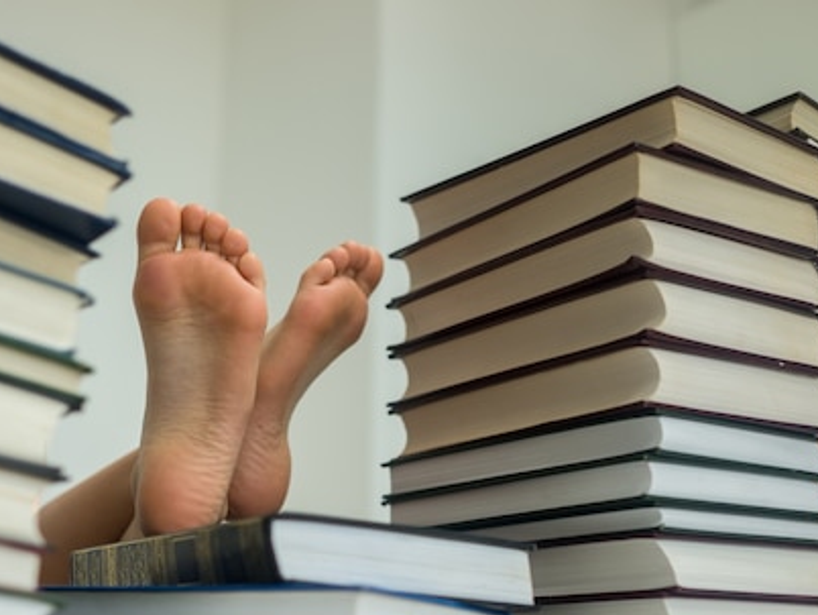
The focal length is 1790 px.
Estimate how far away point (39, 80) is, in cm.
87.0
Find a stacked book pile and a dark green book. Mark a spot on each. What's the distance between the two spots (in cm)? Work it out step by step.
Stacked book pile: pixel (650, 442), depth: about 105.4 cm
Dark green book: pixel (316, 556), depth: about 93.7 cm
Offset across the image: about 21.1 cm
Depth offset = 105.4 - 93.7 = 11.7 cm
Distance = sqrt(offset across the image^2 + depth offset^2) = sqrt(21.1^2 + 11.7^2) = 24.1 cm
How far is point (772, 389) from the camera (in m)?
1.115
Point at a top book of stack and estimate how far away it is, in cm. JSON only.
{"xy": [619, 131], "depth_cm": 112.3}
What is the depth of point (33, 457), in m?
0.839
